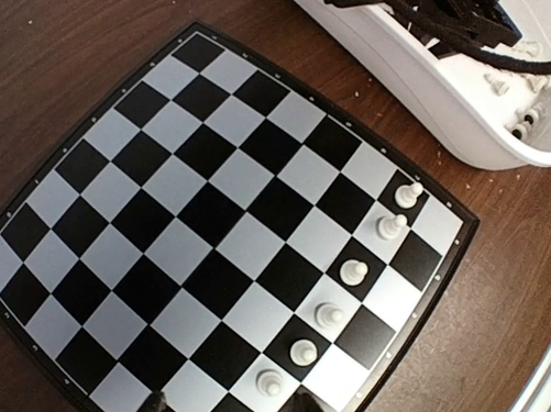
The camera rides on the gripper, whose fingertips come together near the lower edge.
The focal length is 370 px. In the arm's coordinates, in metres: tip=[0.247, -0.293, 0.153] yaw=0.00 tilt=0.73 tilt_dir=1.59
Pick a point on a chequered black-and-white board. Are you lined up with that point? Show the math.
Chequered black-and-white board: pixel (165, 259)
Where the gripper would land if it went straight down: (234, 368)
Error right in the image ≈ -0.044 m
Error up in the image ≈ 0.067 m
Image right, in the arm's axes = (cos(yaw), sin(yaw)) = (cos(0.00), sin(0.00)) = (1.000, 0.000)
Image up, in the arm's axes = (-sin(yaw), cos(yaw)) = (0.000, 1.000)
Move = error right × image right + error up × image up = -0.044 × (1.000, 0.000) + 0.067 × (0.000, 1.000) = (-0.044, 0.067) m
Target = tip + move = (0.247, -0.293) + (-0.044, 0.067) = (0.203, -0.226) m
Length of the move = √((-0.044)² + 0.067²) = 0.080 m
Lined up (within 0.02 m)? 0.080 ≥ 0.02, so no
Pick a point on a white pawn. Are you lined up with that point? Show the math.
White pawn: pixel (389, 226)
Where the gripper would land if it went straight down: (234, 368)
Error right in the image ≈ 0.100 m
Error up in the image ≈ 0.086 m
Image right, in the arm's axes = (cos(yaw), sin(yaw)) = (cos(0.00), sin(0.00)) = (1.000, 0.000)
Image up, in the arm's axes = (-sin(yaw), cos(yaw)) = (0.000, 1.000)
Move = error right × image right + error up × image up = 0.100 × (1.000, 0.000) + 0.086 × (0.000, 1.000) = (0.100, 0.086) m
Target = tip + move = (0.247, -0.293) + (0.100, 0.086) = (0.347, -0.207) m
Length of the move = √(0.100² + 0.086²) = 0.132 m
Lined up (within 0.02 m)? 0.132 ≥ 0.02, so no
